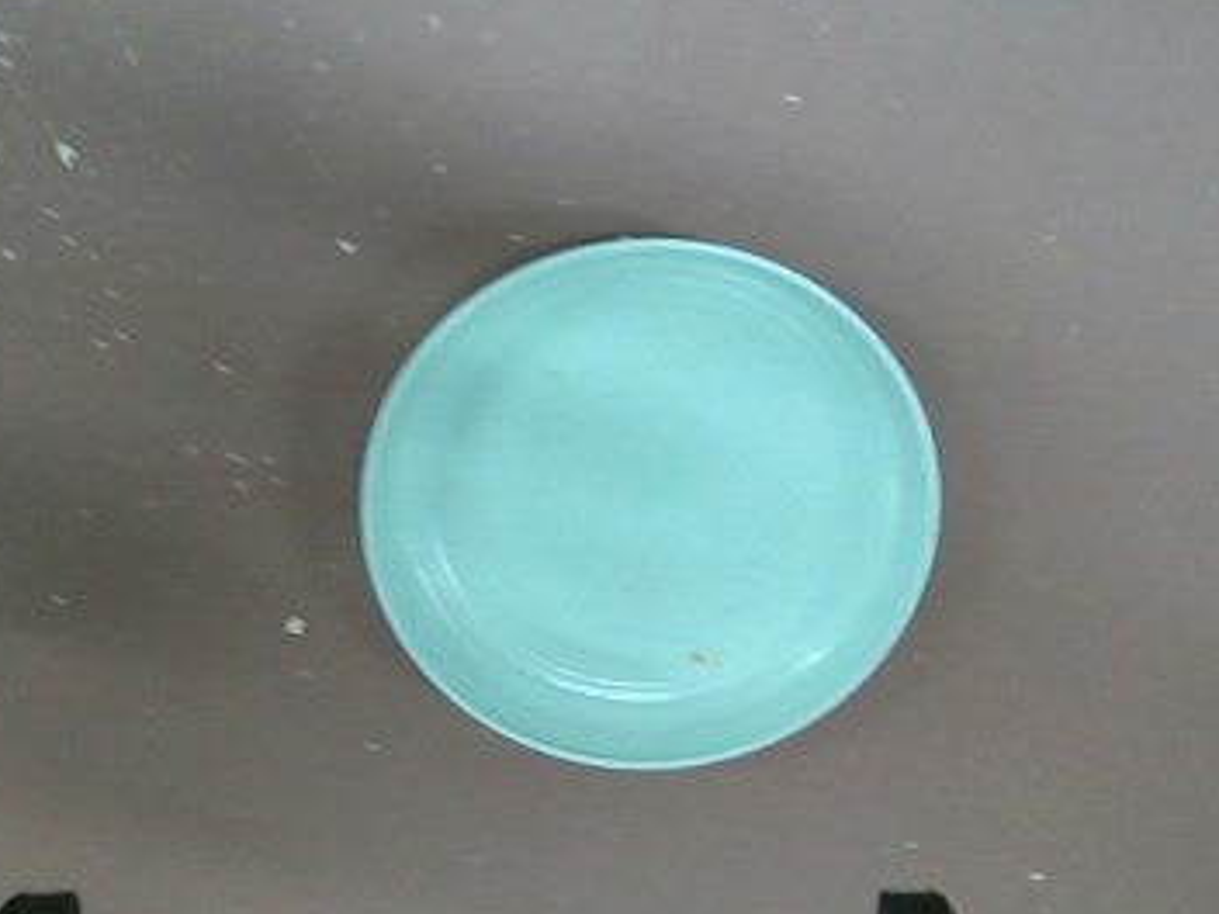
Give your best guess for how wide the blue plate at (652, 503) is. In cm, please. 20.2 centimetres.
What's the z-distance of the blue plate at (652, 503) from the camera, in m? 0.487 metres.
